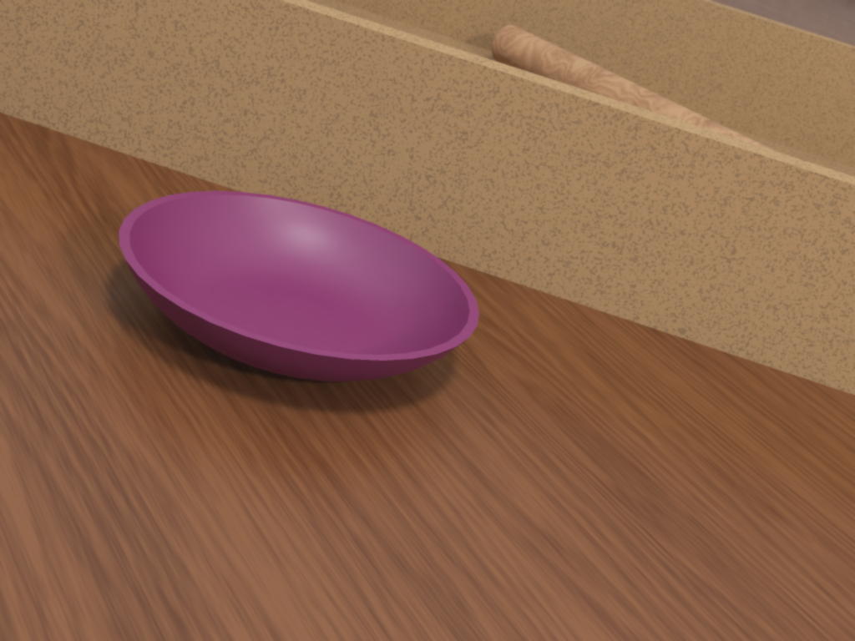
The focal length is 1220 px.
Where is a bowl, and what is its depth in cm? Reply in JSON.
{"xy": [296, 285], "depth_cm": 39.9}
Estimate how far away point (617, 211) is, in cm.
44.8
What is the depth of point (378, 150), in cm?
45.5
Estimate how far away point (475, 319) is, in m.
0.37
